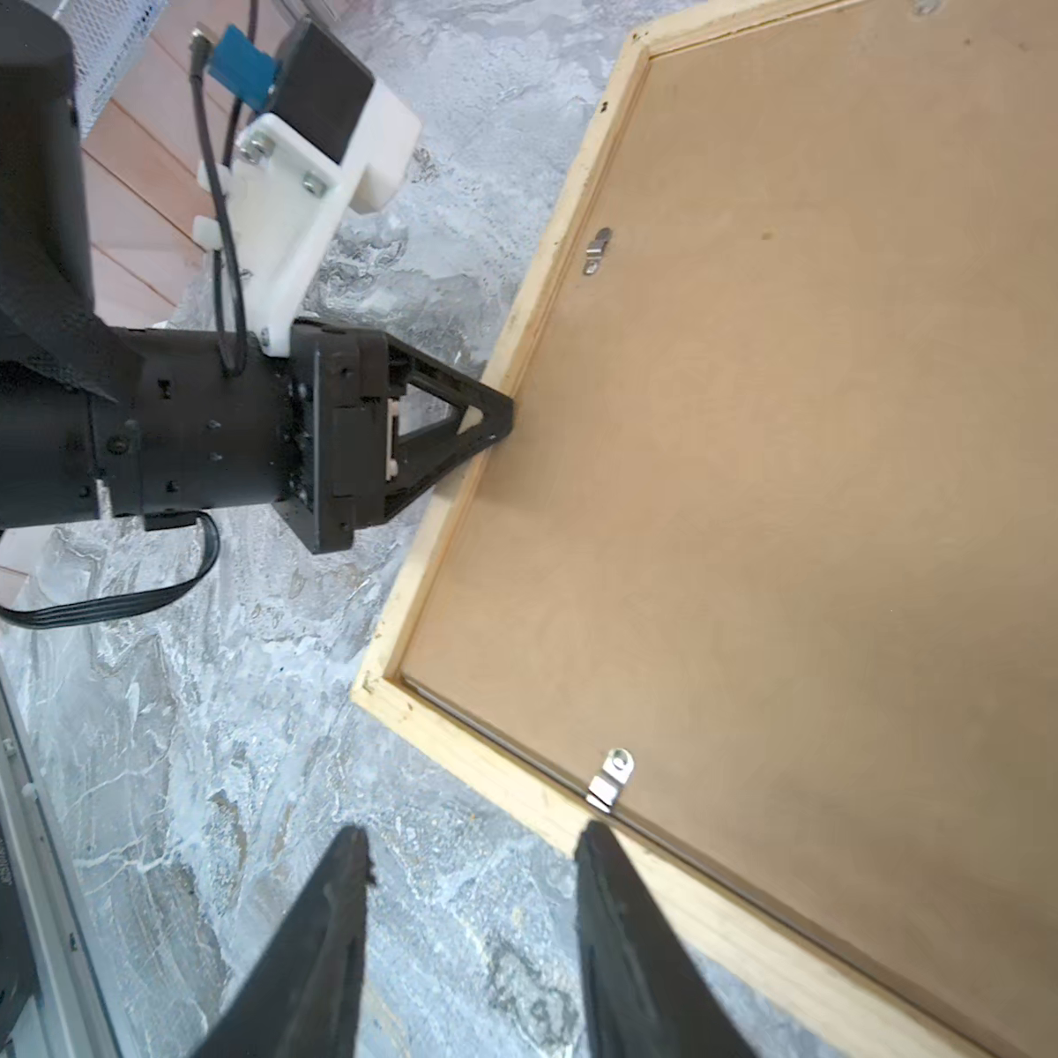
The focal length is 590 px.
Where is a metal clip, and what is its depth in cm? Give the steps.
Location: (607, 784)
Endpoints: (595, 807), (626, 750)
Size in pixels = sqrt((626 - 595)^2 + (807 - 750)^2) = 65 px
Actual size: about 2.0 cm
Distance from the camera = focal length * actual size / size in pixels = 590 * 2.0 / 65 = 18.2 cm
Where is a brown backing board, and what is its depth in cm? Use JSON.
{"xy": [907, 534], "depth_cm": 16.7}
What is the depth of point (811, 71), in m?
0.236
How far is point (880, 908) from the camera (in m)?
0.145
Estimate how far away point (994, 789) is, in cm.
14.0
